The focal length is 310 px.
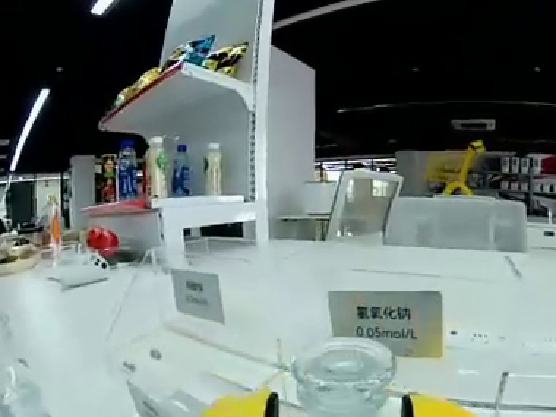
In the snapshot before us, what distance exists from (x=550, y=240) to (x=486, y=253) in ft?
4.75

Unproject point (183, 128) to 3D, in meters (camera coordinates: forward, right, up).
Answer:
(1.166, -0.382, 0.322)

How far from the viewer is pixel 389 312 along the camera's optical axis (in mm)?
114

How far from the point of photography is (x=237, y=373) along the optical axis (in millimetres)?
144

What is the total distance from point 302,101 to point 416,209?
9.310 feet

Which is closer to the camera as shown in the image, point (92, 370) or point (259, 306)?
point (259, 306)

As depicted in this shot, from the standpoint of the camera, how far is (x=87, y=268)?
59.2cm

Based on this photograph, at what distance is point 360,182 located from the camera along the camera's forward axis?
131.5cm

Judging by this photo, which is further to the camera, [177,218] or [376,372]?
[177,218]

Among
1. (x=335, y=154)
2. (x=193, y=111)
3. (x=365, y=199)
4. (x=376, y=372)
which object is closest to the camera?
(x=376, y=372)

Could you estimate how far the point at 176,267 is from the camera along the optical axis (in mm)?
202

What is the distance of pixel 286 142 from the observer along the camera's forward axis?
125.61 inches

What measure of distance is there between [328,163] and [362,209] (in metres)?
4.45

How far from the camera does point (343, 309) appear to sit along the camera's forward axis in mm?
126

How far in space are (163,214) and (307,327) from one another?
67.9cm

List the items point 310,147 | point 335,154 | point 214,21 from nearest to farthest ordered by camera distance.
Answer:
point 214,21 → point 310,147 → point 335,154

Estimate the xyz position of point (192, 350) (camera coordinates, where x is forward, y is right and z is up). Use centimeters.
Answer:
(17.1, -5.6, -8.4)

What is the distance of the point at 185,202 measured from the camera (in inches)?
31.31

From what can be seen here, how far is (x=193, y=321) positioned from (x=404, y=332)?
0.13m

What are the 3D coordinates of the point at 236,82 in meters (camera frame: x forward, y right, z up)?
(0.927, -0.145, 0.401)

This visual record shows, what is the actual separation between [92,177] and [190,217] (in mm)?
8450

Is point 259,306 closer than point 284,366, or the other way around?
point 284,366

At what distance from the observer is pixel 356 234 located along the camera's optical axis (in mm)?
1437
